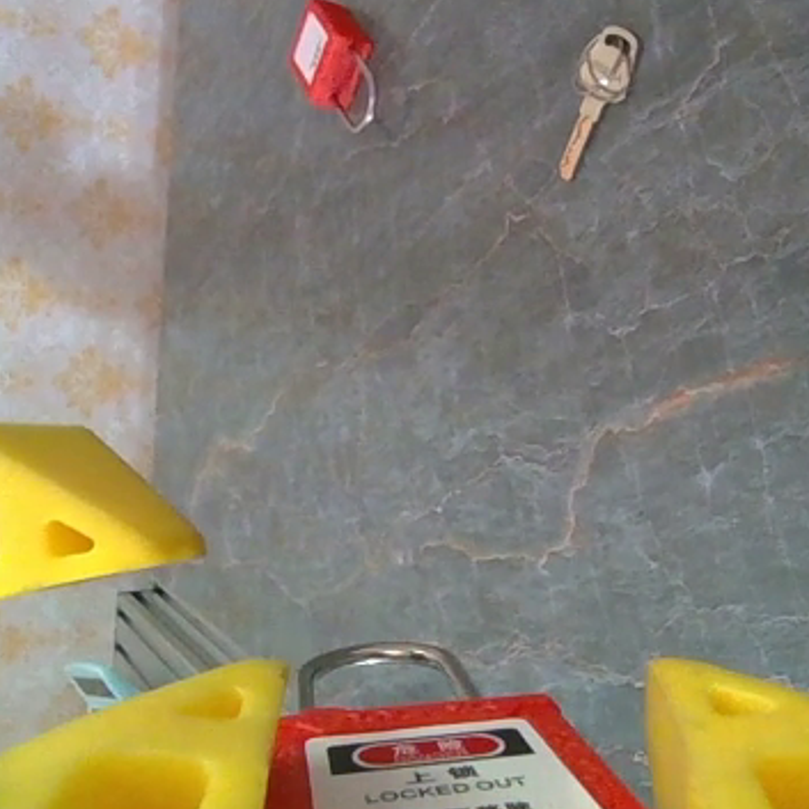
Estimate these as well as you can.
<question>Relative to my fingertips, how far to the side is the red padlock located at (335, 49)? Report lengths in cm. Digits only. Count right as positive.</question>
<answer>-7.0</answer>
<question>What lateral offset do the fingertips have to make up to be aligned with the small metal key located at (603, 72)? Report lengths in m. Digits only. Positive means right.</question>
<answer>0.041</answer>
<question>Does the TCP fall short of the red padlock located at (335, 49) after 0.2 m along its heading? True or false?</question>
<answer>True.</answer>
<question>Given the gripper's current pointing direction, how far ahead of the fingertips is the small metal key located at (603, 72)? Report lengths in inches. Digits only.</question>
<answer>9.6</answer>
